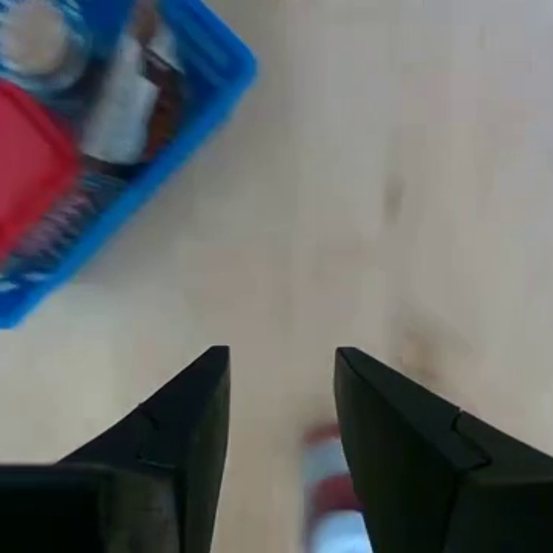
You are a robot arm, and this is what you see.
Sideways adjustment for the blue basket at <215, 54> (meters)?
left 0.018
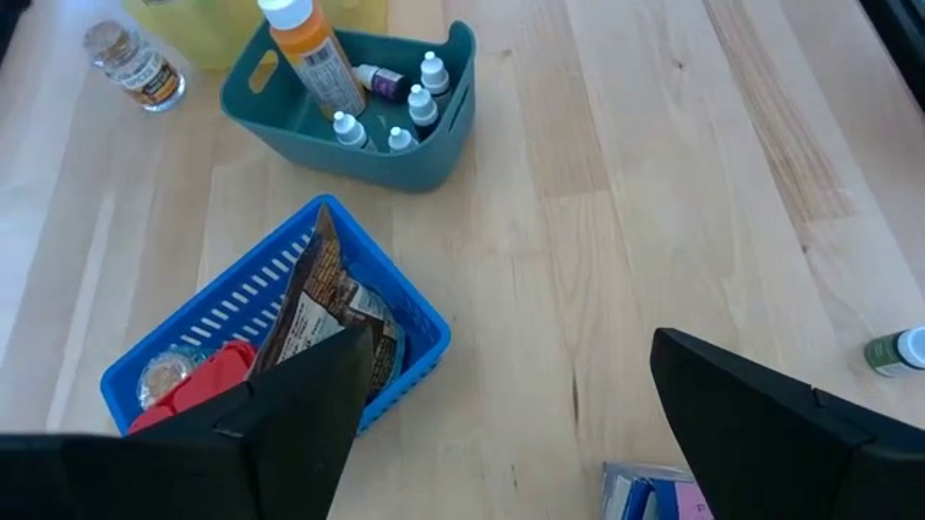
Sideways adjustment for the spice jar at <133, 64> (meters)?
left 0.263
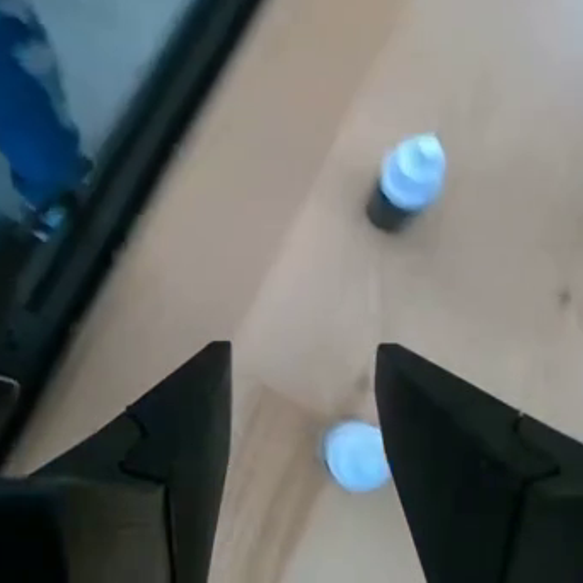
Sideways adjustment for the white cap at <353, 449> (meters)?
right 0.014
